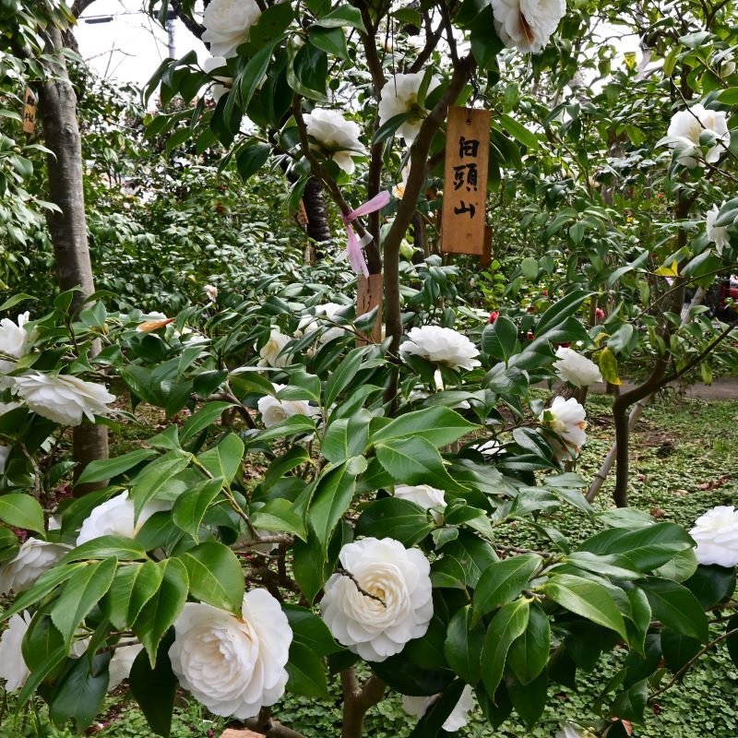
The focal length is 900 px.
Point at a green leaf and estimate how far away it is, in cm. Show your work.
Position in the image: (162, 606)
Edge pixels: (148, 658), (180, 559)
Apparent size = sqrt((180 - 148)**2 + (658 - 559)**2) = 104 px
Physical size ~ 8.5 cm
Depth = focal length * physical size / apparent size = 900 * 8.5 / 104 = 73.6 cm
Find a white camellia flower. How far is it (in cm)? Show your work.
Position in the image: (378, 598)
Edge pixels: (363, 658), (393, 539)
Apparent size = sqrt((393 - 363)**2 + (658 - 539)**2) = 123 px
Physical size ~ 11.6 cm
Depth = focal length * physical size / apparent size = 900 * 11.6 / 123 = 84.9 cm
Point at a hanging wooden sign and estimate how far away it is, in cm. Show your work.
Position in the image: (465, 181)
Edge pixels: (462, 253), (468, 107)
Apparent size = sqrt((468 - 462)**2 + (253 - 107)**2) = 146 px
Physical size ~ 20.8 cm
Depth = focal length * physical size / apparent size = 900 * 20.8 / 146 = 128.2 cm
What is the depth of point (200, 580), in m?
0.76
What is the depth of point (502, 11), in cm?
103.5
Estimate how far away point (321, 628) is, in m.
0.85
